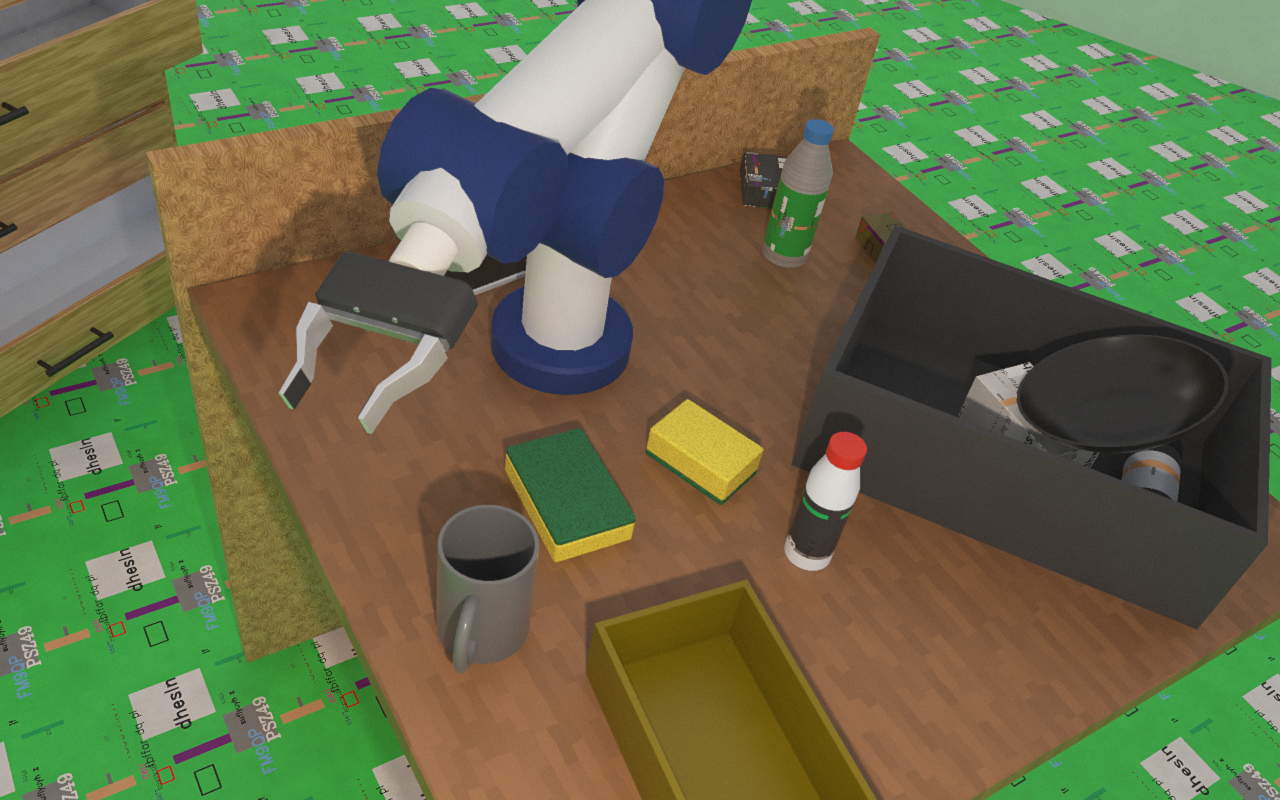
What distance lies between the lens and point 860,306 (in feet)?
3.479

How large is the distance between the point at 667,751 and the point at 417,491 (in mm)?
316

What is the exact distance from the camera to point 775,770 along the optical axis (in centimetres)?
83.8

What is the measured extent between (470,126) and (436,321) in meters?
0.168

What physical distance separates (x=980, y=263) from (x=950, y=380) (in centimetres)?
12.5

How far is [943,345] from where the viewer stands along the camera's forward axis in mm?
1221

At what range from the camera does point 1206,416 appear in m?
0.944

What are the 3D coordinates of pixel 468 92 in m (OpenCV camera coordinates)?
(-0.422, -0.756, 2.788)

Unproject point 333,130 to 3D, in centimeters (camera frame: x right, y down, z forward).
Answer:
(-30.0, -26.4, 111.0)

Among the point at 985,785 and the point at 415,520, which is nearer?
the point at 985,785

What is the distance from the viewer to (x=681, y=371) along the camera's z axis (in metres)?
1.142

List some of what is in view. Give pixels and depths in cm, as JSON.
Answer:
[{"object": "sponge", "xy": [569, 494], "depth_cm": 96.8}, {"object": "bottle", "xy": [800, 197], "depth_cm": 122.6}]

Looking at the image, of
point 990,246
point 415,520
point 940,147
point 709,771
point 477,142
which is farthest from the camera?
point 940,147

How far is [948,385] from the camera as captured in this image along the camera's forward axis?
3.863 feet

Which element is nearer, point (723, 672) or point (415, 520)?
point (723, 672)

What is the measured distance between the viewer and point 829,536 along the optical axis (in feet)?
3.115

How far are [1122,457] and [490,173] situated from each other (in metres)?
0.692

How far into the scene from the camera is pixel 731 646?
91.1 cm
